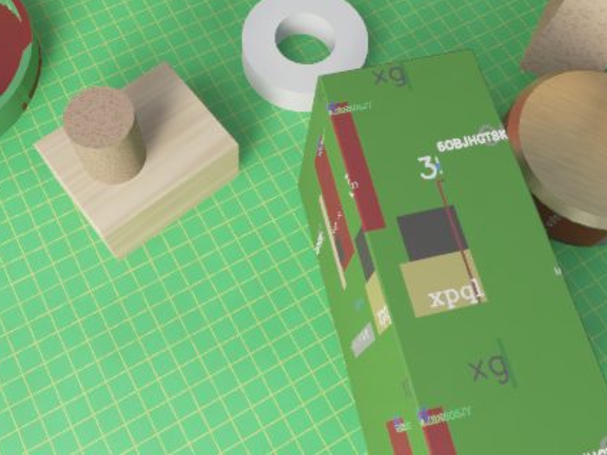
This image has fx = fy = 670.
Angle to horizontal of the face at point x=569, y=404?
0 deg
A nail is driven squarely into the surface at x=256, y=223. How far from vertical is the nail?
0 deg
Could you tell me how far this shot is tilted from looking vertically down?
19 deg
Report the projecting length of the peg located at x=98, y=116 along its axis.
36 mm
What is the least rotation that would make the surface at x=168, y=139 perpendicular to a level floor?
90 deg
